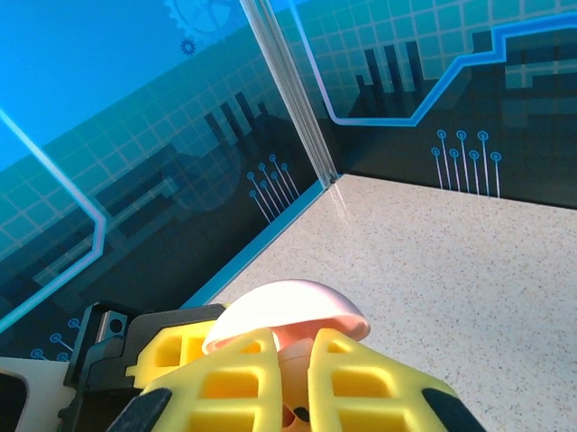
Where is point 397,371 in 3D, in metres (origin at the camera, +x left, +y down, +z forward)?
(-0.021, 0.030, 0.069)

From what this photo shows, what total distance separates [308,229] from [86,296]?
0.464m

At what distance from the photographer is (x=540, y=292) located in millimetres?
474

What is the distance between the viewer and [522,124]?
53.1cm

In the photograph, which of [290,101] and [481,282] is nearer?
[481,282]

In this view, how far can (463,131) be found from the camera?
609 mm

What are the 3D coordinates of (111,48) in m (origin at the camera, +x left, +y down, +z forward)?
(0.305, -0.294, 0.597)

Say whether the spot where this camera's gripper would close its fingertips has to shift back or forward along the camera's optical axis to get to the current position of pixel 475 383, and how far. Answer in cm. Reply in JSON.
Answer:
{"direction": "forward", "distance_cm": 32.9}

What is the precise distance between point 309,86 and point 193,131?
287 millimetres

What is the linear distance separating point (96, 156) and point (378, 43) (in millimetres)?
534

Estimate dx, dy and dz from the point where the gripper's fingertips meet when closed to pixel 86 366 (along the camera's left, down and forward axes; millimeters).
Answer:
(76, 20, 36)

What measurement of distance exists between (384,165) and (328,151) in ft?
0.555

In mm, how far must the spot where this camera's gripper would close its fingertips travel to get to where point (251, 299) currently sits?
19

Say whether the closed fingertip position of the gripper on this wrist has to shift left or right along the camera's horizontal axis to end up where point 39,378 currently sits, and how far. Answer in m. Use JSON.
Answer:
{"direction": "left", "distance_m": 0.090}

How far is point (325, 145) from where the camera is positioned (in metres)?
0.906

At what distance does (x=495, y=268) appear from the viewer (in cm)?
53.0

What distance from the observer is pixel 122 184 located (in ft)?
2.156

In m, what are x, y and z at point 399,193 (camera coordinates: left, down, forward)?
(-0.238, -0.058, 0.765)

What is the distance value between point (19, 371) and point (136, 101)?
2.028ft

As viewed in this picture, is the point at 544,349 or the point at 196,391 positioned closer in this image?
the point at 196,391

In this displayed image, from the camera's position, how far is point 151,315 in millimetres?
129

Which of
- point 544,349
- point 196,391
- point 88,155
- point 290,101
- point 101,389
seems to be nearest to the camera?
point 196,391

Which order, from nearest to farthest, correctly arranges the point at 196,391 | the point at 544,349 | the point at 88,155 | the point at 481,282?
the point at 196,391
the point at 544,349
the point at 481,282
the point at 88,155

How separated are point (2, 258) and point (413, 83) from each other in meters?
0.751

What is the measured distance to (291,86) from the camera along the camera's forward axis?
0.820 metres

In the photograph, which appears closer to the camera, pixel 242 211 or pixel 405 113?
pixel 405 113

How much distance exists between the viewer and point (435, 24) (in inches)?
20.69
